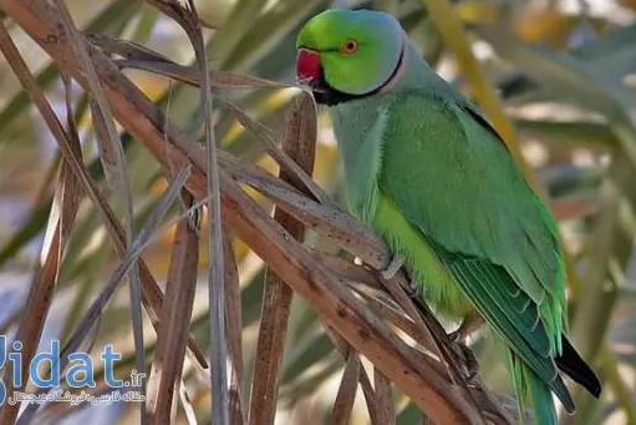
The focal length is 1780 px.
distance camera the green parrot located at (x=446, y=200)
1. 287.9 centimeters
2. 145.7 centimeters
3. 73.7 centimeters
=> 3.
